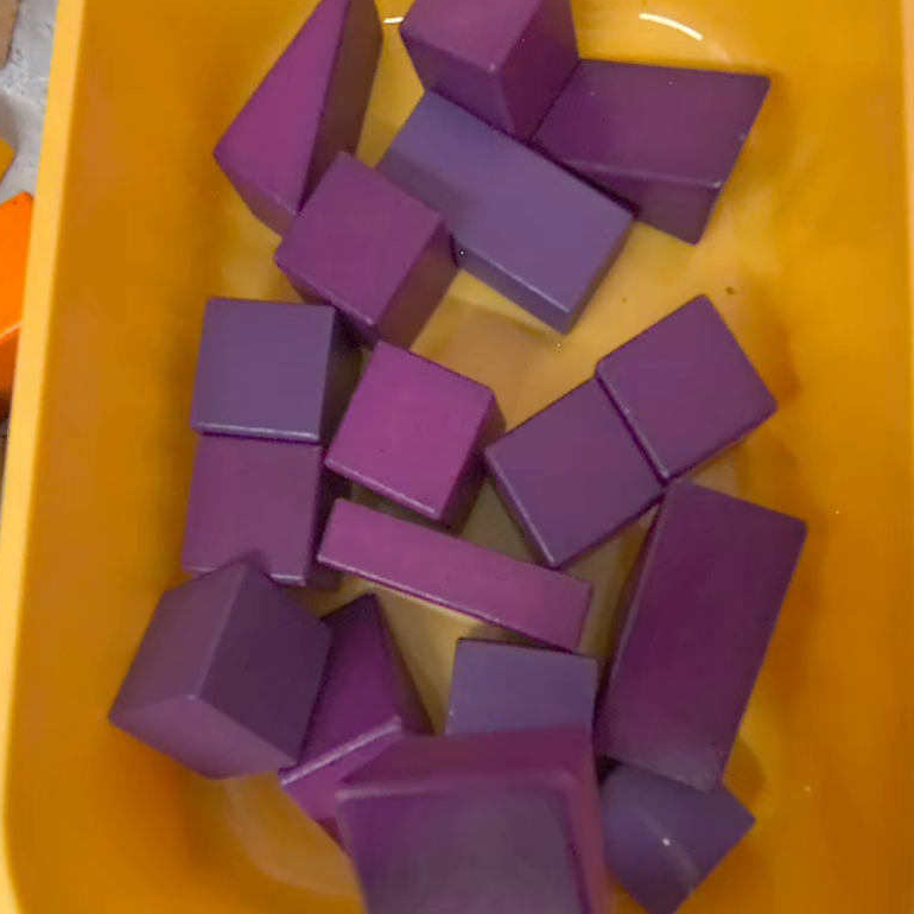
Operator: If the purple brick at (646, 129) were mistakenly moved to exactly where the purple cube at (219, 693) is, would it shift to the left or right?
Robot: left
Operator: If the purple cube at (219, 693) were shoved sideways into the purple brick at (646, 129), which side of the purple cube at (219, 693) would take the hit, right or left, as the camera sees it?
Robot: right
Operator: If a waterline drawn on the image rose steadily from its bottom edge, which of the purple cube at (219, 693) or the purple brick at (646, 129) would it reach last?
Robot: the purple brick
